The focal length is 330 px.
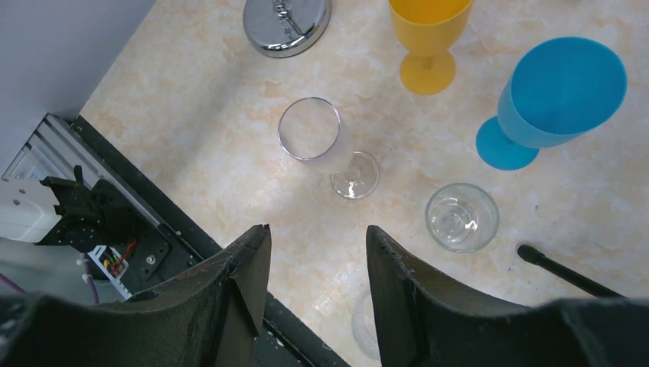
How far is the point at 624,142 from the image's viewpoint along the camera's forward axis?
0.39 metres

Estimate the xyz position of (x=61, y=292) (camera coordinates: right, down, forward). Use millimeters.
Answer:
(-447, 181, 555)

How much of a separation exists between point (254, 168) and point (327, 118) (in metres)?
0.27

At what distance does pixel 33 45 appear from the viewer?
0.56m

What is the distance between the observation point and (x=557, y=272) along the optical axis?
34.5 cm

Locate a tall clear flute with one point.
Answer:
(310, 132)

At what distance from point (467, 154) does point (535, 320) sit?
17.00 inches

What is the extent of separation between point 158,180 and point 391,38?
1.434 feet

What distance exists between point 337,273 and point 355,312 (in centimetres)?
5.5

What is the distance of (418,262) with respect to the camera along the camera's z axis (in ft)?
0.33

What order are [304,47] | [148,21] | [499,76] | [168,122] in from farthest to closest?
1. [148,21]
2. [168,122]
3. [304,47]
4. [499,76]

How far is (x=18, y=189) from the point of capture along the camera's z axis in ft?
1.26

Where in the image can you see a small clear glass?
(461, 216)

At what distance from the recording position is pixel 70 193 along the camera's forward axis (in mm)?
442

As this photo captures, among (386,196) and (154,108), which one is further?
(154,108)

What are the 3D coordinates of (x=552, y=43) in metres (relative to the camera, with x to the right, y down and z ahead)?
(0.191, -0.119, 0.274)

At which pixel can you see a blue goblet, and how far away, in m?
(562, 92), 0.311 m

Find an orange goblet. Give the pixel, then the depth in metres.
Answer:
(428, 30), 0.309 metres

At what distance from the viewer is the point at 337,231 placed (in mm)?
461

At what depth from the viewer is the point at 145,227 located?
53.4cm

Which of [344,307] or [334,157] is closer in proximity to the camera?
[334,157]
